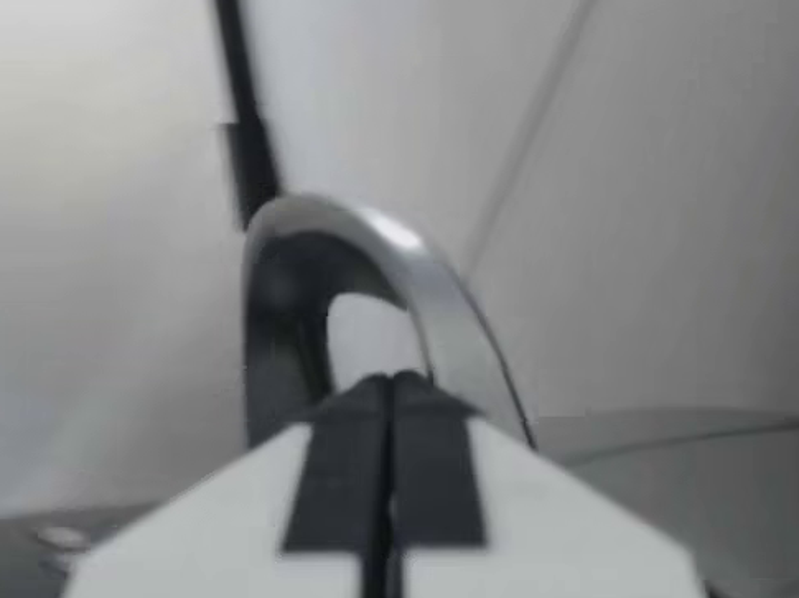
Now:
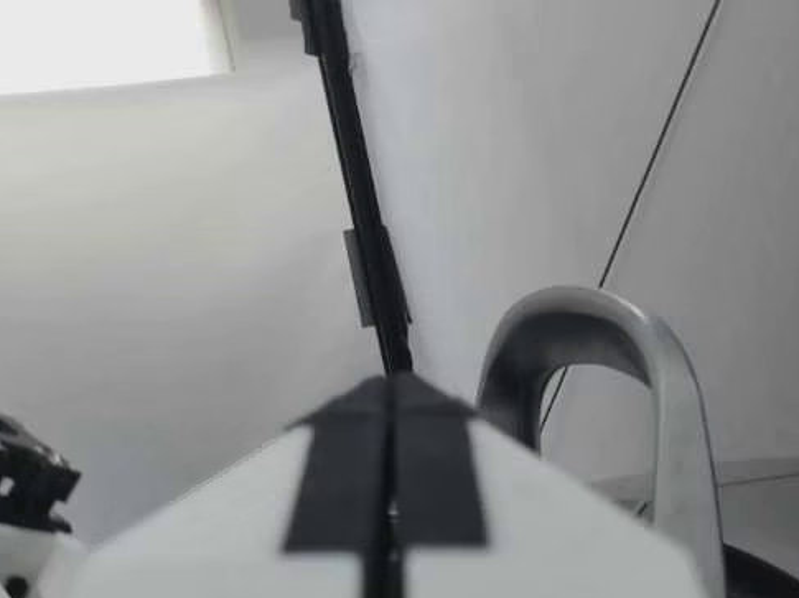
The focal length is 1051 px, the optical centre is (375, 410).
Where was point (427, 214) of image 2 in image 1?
[308, 105]
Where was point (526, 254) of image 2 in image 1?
[415, 153]
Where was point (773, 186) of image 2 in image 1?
[702, 74]
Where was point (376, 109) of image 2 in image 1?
out of view
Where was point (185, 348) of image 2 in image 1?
[36, 250]
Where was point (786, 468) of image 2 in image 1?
[703, 421]
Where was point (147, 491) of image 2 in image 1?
out of view
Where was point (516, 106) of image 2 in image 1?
out of view
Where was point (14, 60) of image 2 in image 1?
out of view
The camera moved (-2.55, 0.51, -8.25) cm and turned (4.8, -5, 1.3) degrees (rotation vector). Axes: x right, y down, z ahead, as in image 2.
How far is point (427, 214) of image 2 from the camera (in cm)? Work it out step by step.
Same point in image 1: (308, 105)
Lens distortion: small
Without the rotation = (308, 105) rotated by (-4.8, 5, -1.3) degrees = (395, 199)
Shift in x = 395 − 427 = -32 px
Pixels from centre = 395 − 375 = 20 px
Depth = (focal length × move right − pixels from centre × move ahead) ÷ shift = (1051 × (-2.55) − 20 × (-8.25)) ÷ (-32) = (-2680.05 − (-165)) ÷ (-32) = -2515.05 ÷ (-32) = 78.6 cm
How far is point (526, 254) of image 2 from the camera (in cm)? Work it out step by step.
Same point in image 1: (415, 153)
Lens distortion: small
Without the rotation = (415, 153) rotated by (-4.8, 5, -1.3) degrees = (501, 241)
Shift in x = 501 − 526 = -25 px
Pixels from centre = 501 − 375 = 126 px
Depth = (focal length × move right − pixels from centre × move ahead) ÷ shift = (1051 × (-2.55) − 126 × (-8.25)) ÷ (-25) = (-2680.05 − (-1039.5)) ÷ (-25) = -1640.55 ÷ (-25) = 65.6 cm
